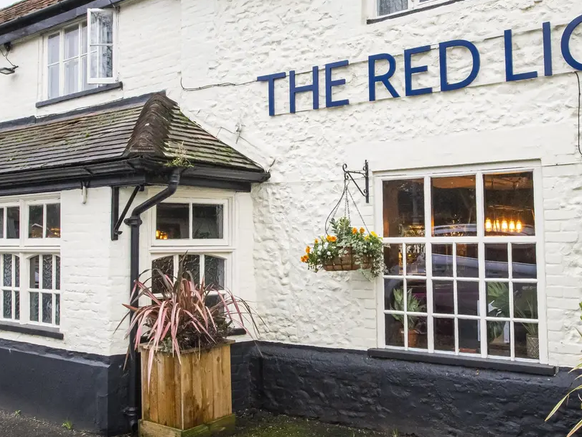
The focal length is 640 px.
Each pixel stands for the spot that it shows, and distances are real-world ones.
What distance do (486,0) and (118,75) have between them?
5554mm

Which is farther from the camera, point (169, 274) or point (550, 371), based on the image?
point (169, 274)

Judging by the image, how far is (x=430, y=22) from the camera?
21.0 feet

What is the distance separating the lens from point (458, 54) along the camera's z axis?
20.3 ft

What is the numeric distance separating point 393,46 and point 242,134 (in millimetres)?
2249

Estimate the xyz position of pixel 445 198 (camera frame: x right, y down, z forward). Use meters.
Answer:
(1.57, -0.21, 6.36)

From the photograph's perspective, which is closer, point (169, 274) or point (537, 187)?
point (537, 187)

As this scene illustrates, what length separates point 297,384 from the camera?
7.29m

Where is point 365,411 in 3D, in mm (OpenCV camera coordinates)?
(798, 2010, 6726)

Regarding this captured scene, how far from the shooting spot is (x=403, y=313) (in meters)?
6.59

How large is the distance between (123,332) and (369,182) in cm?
309

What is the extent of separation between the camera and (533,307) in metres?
5.80

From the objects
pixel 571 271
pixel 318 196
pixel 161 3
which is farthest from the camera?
pixel 161 3

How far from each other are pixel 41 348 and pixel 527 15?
21.3 feet

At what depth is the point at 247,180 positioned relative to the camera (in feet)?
24.9

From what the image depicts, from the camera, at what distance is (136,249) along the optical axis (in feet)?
23.2

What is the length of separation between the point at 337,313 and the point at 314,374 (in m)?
0.73

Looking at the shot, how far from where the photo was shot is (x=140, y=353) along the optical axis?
694 centimetres

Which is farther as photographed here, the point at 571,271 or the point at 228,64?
the point at 228,64

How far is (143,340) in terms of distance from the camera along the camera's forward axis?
22.2ft

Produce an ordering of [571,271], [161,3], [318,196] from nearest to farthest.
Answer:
1. [571,271]
2. [318,196]
3. [161,3]

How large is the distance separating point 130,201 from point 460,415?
4.00 m

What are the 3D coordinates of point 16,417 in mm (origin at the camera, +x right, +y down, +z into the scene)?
(-3221, 2350, 7900)
